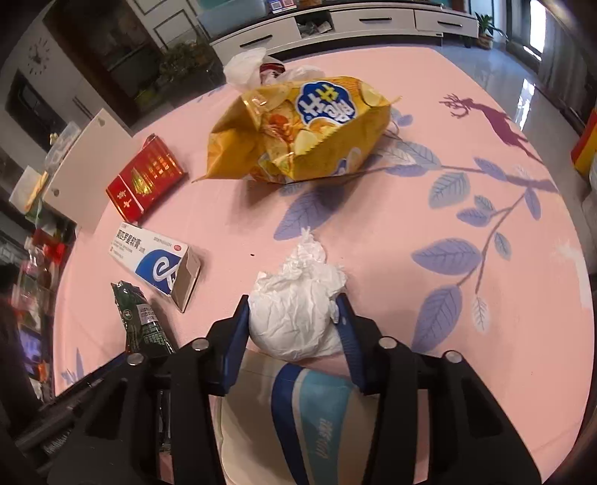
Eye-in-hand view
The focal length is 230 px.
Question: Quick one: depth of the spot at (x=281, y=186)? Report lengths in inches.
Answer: 7 inches.

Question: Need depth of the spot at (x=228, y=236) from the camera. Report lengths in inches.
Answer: 7 inches.

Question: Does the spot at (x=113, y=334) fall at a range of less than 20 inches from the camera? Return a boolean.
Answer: True

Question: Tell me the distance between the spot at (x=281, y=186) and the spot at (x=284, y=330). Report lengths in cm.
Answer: 12 centimetres.

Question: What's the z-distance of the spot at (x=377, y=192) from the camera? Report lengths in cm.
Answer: 15 centimetres.

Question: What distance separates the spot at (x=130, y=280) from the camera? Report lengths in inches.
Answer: 8 inches.

